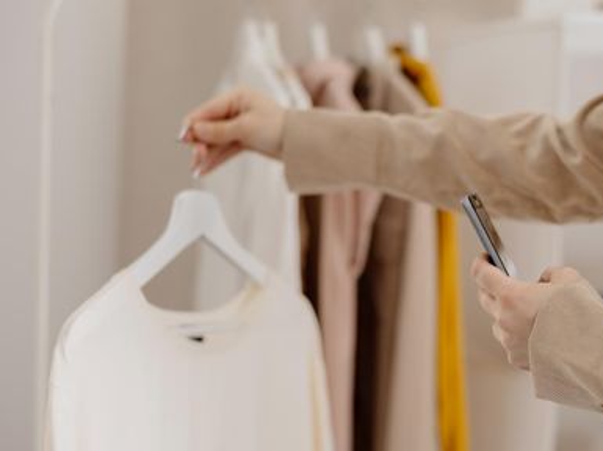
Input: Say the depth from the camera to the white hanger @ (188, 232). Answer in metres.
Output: 1.74 m
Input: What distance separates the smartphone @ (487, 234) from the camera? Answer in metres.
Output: 1.51 m
